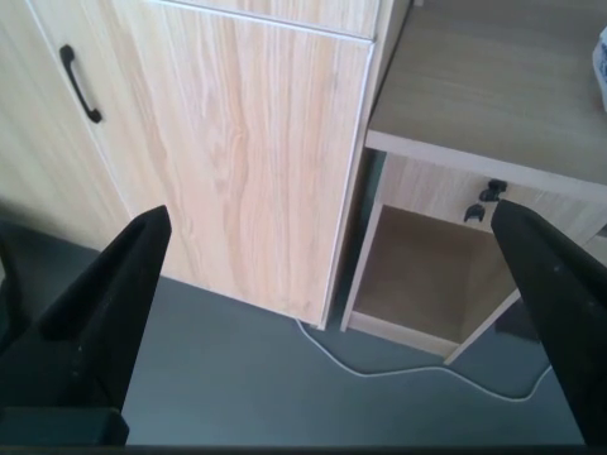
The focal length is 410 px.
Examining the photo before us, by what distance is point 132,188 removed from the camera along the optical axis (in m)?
0.767

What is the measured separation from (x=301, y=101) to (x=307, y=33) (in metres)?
0.087

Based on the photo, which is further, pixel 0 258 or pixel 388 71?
pixel 0 258

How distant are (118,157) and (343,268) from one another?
0.490 m

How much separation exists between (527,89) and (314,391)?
769 mm

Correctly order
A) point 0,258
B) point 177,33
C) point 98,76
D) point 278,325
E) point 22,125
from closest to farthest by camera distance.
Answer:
point 177,33, point 98,76, point 22,125, point 0,258, point 278,325

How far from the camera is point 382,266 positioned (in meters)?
1.067

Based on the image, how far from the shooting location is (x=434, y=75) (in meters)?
0.585

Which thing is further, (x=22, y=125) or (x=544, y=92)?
(x=22, y=125)

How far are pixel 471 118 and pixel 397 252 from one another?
59.4 cm

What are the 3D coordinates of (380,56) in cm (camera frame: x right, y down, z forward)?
(8.4, -18.4, 45.4)

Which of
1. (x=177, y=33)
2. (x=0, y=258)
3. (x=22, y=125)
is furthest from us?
(x=0, y=258)

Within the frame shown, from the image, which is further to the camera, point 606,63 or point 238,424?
point 238,424

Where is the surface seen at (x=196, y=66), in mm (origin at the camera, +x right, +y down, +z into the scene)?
(-130, -198, 513)

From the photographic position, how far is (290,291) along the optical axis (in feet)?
2.957

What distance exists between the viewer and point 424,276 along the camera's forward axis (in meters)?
1.056

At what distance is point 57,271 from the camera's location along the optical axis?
1123mm

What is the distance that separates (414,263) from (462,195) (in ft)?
1.752

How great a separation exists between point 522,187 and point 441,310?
54.3cm

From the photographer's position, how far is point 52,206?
3.065ft

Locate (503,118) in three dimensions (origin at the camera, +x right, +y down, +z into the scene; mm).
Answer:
(258, -140, 540)

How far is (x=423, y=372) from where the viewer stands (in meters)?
1.044

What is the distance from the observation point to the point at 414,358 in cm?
106.2
